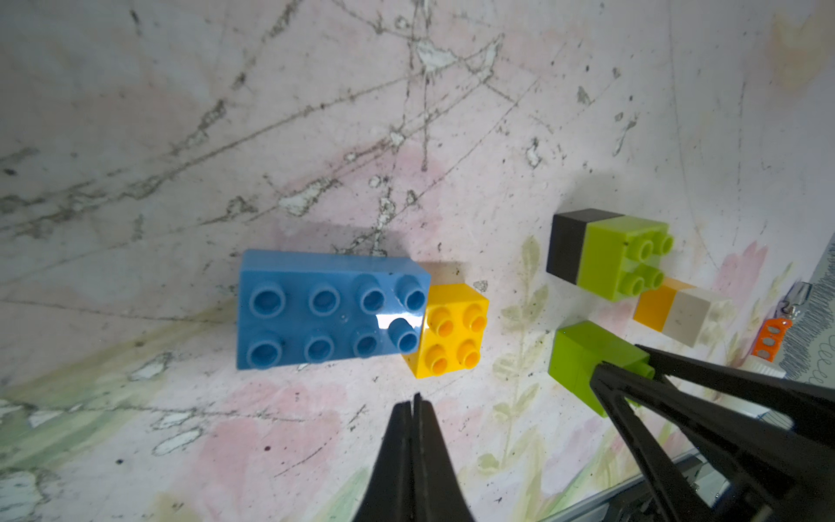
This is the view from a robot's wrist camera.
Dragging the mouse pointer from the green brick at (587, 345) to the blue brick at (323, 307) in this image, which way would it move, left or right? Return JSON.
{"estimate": "left"}
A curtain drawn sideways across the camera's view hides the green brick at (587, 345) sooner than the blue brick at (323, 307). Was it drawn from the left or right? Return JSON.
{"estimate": "right"}
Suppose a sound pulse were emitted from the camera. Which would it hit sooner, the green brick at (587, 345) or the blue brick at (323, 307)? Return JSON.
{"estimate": "the blue brick"}
